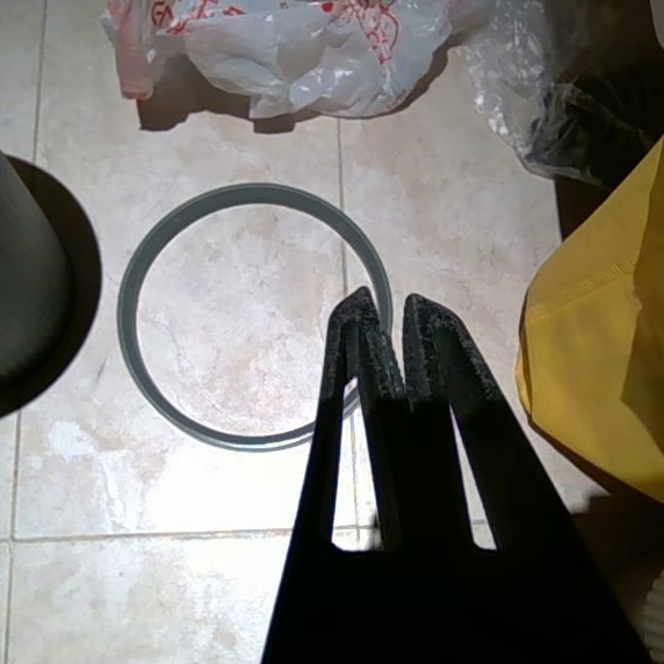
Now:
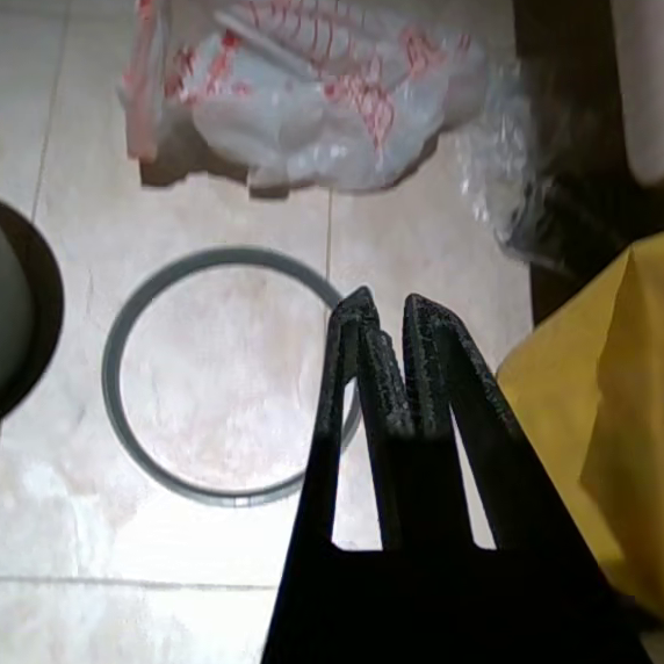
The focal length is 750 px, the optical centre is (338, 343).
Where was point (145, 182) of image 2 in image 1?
[145, 124]
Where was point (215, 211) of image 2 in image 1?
[219, 149]
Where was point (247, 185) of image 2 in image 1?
[251, 117]
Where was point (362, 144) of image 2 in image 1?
[367, 63]
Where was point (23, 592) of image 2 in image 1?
[60, 551]
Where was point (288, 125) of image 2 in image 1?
[286, 47]
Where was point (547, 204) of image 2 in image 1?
[568, 111]
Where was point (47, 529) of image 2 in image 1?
[77, 488]
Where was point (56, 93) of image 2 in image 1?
[44, 40]
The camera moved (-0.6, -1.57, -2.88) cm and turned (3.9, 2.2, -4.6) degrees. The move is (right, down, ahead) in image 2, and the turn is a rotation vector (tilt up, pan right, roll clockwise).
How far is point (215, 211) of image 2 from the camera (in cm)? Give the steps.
Match in image 1: (219, 149)
Lens distortion: small
Corrected for the turn = (219, 149) rotated by (-3.9, -2.2, 4.6) degrees = (205, 192)
Parallax in y = 192 - 211 = -19 px
Pixels from centre = 192 - 343 = -151 px
Depth = (focal length · move down - pixels from centre · move ahead) / parallax = (750 · (-1.57) - (-151) · (-2.88)) / (-19) = (-1177.5 - 434.88) / (-19) = -1612.38 / (-19) = 84.9 cm
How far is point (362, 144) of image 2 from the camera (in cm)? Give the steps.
Match in image 1: (367, 63)
Lens distortion: small
Corrected for the turn = (367, 63) rotated by (-3.9, -2.2, 4.6) degrees = (358, 122)
Parallax in y = 122 - 144 = -22 px
Pixels from centre = 122 - 343 = -221 px
Depth = (focal length · move down - pixels from centre · move ahead) / parallax = (750 · (-1.57) - (-221) · (-2.88)) / (-22) = (-1177.5 - 636.48) / (-22) = -1813.98 / (-22) = 82.5 cm
